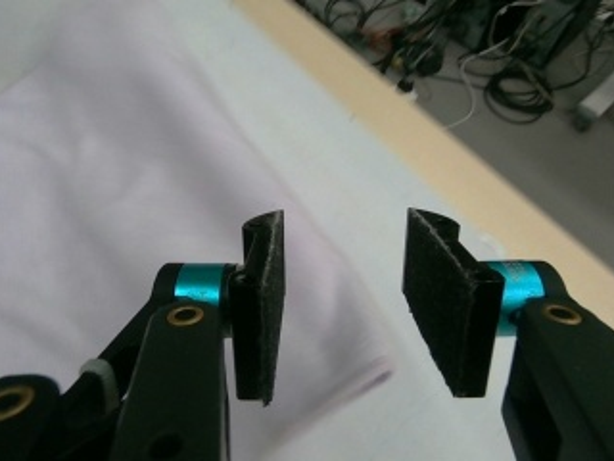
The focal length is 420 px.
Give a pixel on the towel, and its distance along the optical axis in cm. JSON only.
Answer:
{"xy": [41, 193], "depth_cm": 29.8}

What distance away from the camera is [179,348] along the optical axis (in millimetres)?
61

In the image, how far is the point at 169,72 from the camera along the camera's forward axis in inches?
14.73

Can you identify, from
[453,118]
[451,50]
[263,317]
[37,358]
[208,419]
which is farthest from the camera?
[451,50]

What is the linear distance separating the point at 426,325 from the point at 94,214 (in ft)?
0.87

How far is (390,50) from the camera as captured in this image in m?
1.43

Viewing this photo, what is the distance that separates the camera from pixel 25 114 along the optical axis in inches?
13.24

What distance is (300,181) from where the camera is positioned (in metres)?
0.32

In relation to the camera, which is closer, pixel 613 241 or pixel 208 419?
pixel 208 419

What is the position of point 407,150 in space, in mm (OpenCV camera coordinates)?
(87, -69, 361)

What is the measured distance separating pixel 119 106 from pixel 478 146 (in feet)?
3.71

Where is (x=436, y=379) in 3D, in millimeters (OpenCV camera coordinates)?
(78, 90, 253)

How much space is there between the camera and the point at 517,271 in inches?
3.18

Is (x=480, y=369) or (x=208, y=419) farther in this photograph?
(x=480, y=369)

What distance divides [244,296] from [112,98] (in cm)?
34.1

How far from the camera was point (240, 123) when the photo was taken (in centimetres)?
34.7

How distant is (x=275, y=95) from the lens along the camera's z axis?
1.209ft

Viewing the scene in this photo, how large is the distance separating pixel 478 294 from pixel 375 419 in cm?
19.0
